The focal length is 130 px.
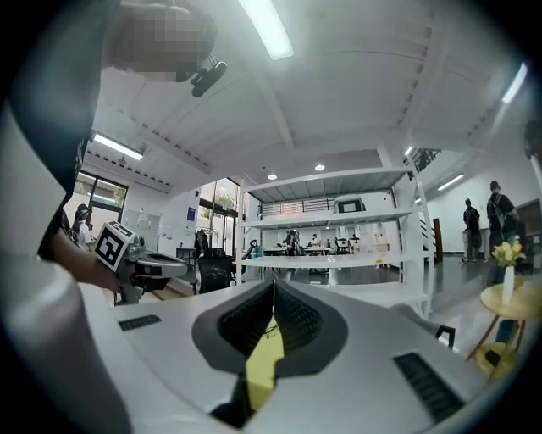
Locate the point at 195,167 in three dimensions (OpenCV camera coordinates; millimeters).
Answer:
(-1617, -1028, 2288)

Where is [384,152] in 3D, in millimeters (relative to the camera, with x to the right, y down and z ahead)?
(1627, -967, 1421)

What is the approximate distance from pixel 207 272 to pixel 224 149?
83.38 inches

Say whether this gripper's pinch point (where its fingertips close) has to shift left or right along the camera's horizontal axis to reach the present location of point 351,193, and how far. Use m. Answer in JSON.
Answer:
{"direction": "right", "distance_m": 1.058}

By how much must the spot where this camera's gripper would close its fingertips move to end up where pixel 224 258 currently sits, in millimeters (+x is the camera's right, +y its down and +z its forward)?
(-767, 601, 1785)

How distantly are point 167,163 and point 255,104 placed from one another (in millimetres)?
2346

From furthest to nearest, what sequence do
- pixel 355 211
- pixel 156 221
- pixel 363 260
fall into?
pixel 156 221 → pixel 355 211 → pixel 363 260

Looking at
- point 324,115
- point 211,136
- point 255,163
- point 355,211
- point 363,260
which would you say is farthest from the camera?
point 255,163

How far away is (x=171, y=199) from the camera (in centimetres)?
340.7

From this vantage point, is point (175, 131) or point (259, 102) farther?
point (175, 131)

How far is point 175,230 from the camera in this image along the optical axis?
137.30 inches

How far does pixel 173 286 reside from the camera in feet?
7.449

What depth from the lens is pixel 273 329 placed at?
1.679 feet

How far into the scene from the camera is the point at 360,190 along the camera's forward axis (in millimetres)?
1491

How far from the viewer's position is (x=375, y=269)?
118.13 inches

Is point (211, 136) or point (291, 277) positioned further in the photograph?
point (291, 277)

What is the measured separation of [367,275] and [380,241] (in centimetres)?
142.8

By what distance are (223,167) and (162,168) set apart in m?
1.605

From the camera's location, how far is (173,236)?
10.601ft

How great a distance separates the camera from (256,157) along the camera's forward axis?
7.321ft

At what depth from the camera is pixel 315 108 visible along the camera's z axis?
4.438 feet

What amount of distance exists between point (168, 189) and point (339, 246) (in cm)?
683.2

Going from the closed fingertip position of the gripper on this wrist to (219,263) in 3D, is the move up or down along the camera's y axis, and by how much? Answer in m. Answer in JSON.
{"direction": "down", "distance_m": 0.657}

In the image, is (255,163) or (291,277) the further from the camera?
(291,277)

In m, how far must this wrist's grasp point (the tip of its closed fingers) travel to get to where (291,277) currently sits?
3.544

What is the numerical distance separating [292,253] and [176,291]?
3.379 m

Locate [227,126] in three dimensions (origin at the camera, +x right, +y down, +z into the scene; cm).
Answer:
(-69.7, -135.8, 161.8)
